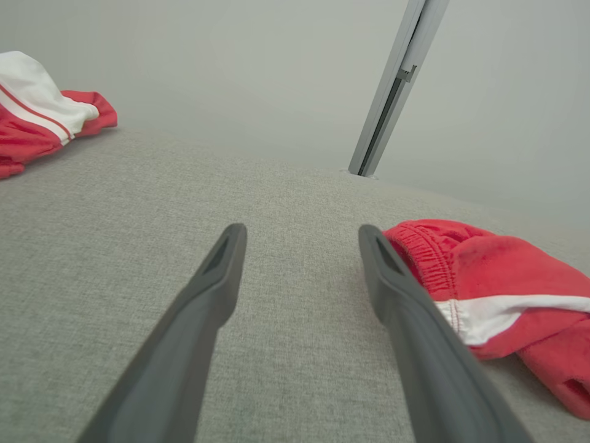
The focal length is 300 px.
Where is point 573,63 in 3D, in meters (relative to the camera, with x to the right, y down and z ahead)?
(0.605, -0.344, 0.586)

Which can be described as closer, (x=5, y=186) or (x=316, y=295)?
(x=316, y=295)

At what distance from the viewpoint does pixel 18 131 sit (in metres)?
0.270

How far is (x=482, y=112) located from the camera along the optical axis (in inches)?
25.70

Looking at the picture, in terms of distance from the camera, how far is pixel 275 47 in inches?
22.92

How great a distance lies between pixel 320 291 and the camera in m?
0.220

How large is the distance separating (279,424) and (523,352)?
15.6 centimetres

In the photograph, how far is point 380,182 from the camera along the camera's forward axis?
0.422 meters

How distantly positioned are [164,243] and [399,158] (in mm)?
637

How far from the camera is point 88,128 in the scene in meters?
0.338

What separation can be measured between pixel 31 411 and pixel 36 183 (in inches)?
7.72

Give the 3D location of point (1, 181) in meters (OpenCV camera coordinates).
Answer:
(-0.245, -0.034, 0.253)

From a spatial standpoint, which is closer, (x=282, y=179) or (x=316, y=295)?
(x=316, y=295)

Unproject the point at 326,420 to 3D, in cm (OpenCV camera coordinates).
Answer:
(1.6, 10.3, 15.6)

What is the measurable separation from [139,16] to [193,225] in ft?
1.754

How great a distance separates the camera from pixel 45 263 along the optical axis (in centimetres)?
19.6

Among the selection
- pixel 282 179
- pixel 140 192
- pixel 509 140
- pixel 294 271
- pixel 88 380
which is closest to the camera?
pixel 88 380

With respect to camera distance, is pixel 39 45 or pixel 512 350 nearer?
pixel 512 350

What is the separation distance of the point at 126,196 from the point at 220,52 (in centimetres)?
45.0

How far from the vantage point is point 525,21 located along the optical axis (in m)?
0.546

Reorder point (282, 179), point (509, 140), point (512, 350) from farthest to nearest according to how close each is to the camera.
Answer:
point (509, 140) → point (282, 179) → point (512, 350)

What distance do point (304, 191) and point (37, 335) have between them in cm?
25.0

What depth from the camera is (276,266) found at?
23.1 centimetres
